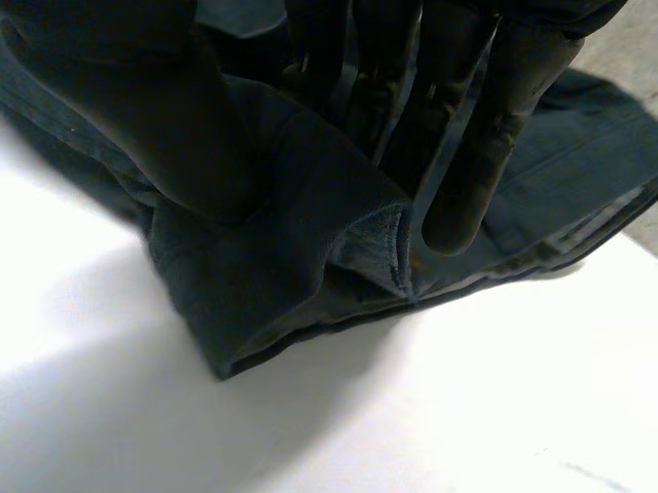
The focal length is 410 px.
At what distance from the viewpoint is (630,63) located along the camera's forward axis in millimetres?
519

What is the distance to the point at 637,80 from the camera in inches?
20.37
